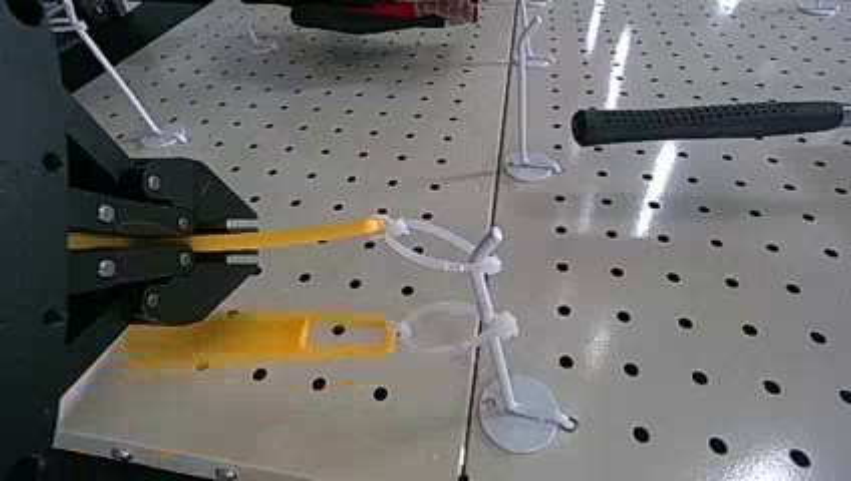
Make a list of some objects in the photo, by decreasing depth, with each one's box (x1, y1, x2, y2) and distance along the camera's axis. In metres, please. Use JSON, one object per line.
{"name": "white plastic hook stand", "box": [247, 6, 279, 54], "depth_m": 0.474}
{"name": "white plastic hook stand", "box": [516, 0, 556, 70], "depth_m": 0.425}
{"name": "white plastic hook stand", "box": [504, 16, 564, 182], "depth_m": 0.304}
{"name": "black handle", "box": [572, 102, 843, 146], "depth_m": 0.229}
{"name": "white plastic hook stand", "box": [470, 226, 578, 453], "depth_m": 0.185}

